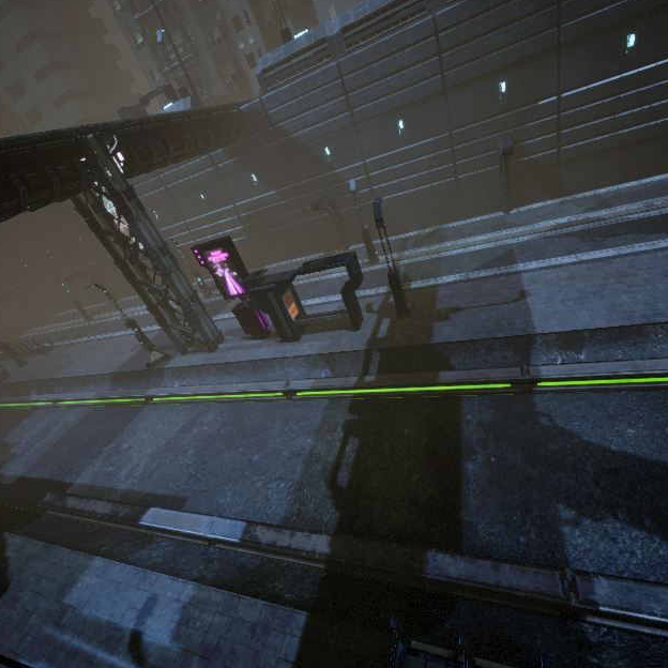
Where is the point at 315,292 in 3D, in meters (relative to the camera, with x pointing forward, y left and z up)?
(23.35, 1.27, 2.80)

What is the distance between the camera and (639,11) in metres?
17.0

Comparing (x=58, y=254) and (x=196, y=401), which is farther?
(x=58, y=254)

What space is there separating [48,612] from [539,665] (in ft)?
43.1

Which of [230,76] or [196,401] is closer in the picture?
[196,401]

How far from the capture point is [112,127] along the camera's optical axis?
53.8ft

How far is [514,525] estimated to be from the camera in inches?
354

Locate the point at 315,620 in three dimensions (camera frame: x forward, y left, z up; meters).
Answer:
(7.81, 0.43, -6.55)

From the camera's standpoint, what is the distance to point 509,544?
342 inches

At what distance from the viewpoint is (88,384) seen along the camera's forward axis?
24966 millimetres

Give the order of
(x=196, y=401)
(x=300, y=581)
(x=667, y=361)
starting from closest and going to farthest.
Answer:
(x=300, y=581)
(x=667, y=361)
(x=196, y=401)

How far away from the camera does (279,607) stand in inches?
326

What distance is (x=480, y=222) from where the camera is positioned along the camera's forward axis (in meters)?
23.9

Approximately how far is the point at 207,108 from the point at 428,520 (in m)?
24.1

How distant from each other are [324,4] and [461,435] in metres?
38.9

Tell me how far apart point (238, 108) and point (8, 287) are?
44.7 metres

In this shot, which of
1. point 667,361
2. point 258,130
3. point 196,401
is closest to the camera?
point 667,361

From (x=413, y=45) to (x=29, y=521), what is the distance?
1249 inches

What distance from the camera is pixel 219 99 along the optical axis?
38.4 m

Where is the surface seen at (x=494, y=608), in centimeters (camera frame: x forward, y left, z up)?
(772, -363, -623)

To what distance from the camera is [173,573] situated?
10311 millimetres

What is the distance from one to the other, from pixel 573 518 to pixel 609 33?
2387cm

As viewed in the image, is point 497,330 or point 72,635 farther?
point 497,330
